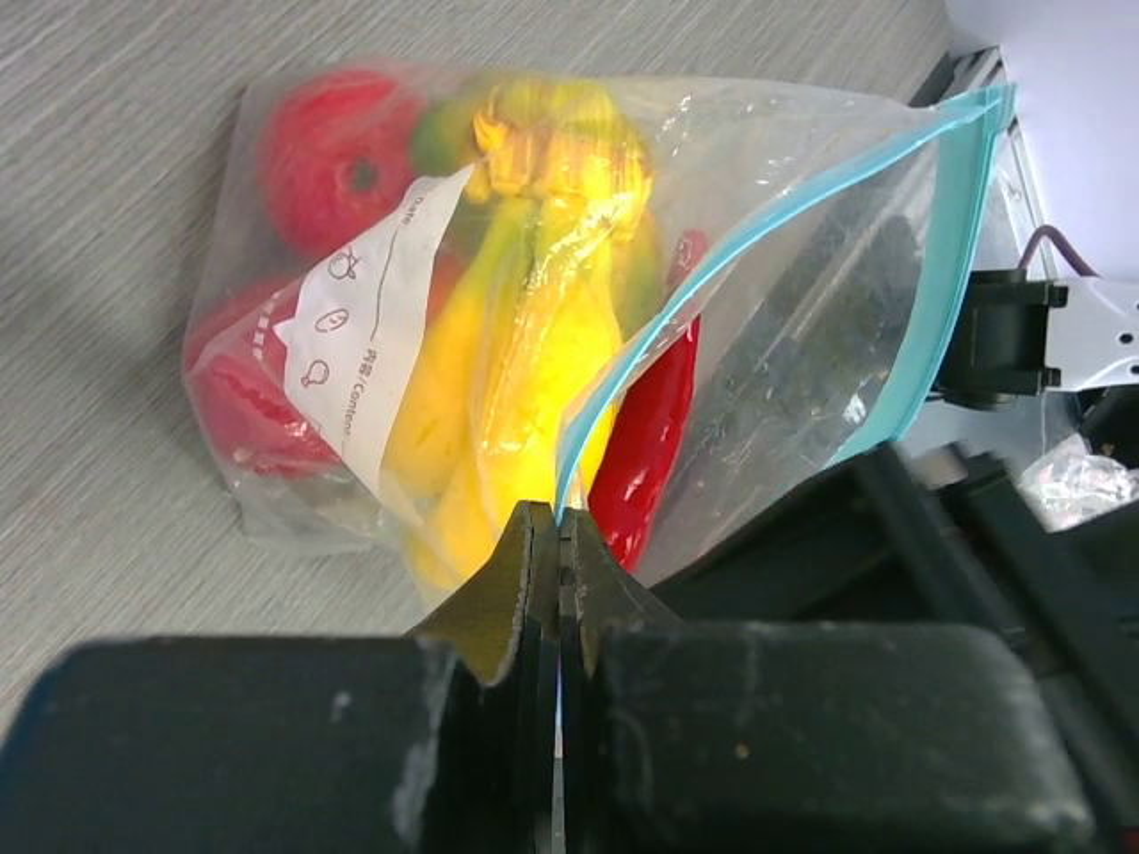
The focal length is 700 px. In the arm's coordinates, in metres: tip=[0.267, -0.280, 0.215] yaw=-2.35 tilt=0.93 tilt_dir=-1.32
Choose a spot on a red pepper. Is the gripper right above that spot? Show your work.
Red pepper: pixel (650, 426)
Going straight down, the gripper lands at: (433, 474)
Error right in the picture ≈ 0.088 m
Error up in the picture ≈ 0.007 m
Picture right, in the arm's axes = (cos(yaw), sin(yaw)) = (cos(-2.35), sin(-2.35)) = (-0.703, -0.711)
Picture up, in the arm's axes = (-sin(yaw), cos(yaw)) = (0.711, -0.703)
Move = error right * picture right + error up * picture up = 0.088 * (-0.703, -0.711) + 0.007 * (0.711, -0.703) = (-0.057, -0.067) m
New position = tip + move = (0.267, -0.280) + (-0.057, -0.067) = (0.210, -0.347) m
Length of the move = sqrt((-0.057)^2 + (-0.067)^2) = 0.088 m
Lined up (within 0.02 m)? 0.088 >= 0.02, so no
